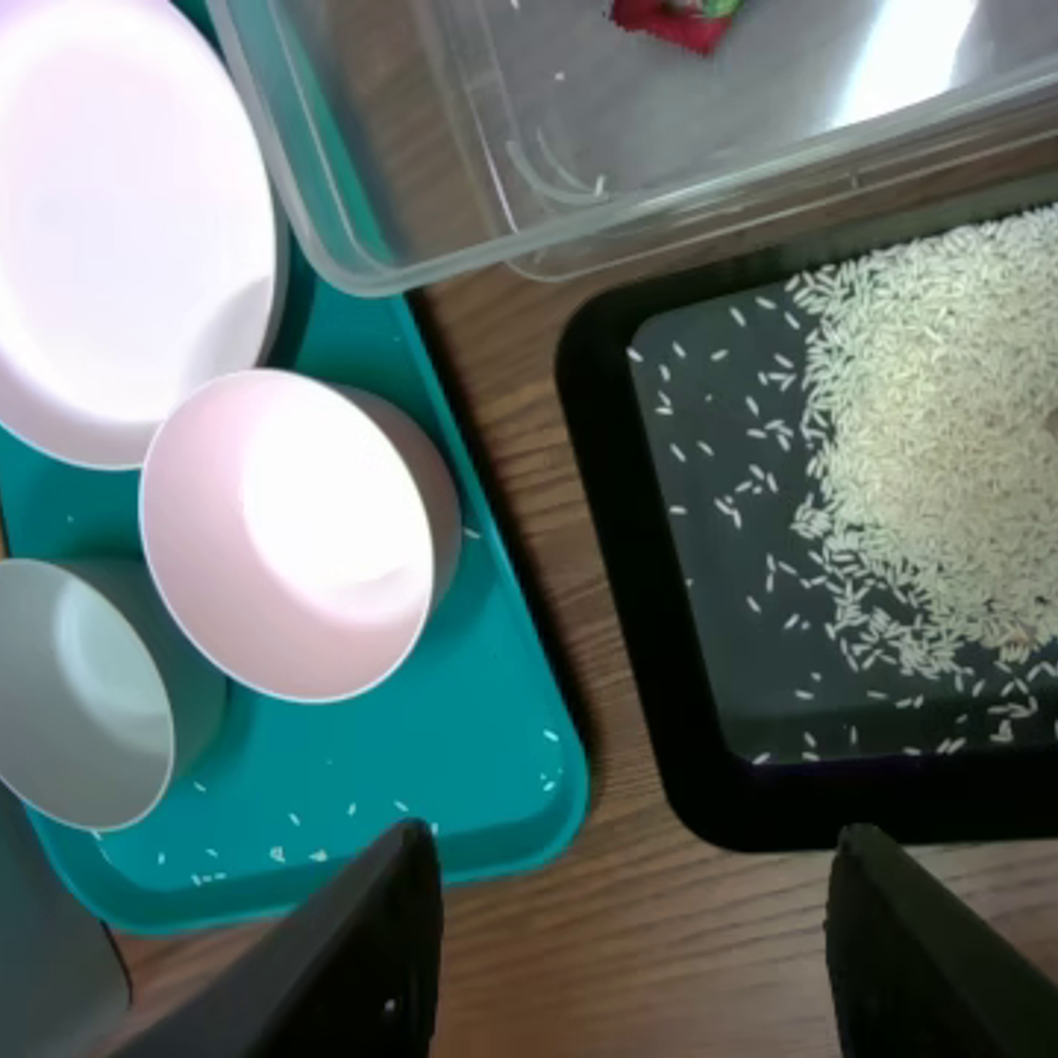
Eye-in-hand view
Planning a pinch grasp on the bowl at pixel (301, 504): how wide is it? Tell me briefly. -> In reality, the bowl at pixel (301, 504) is 0.112m wide.
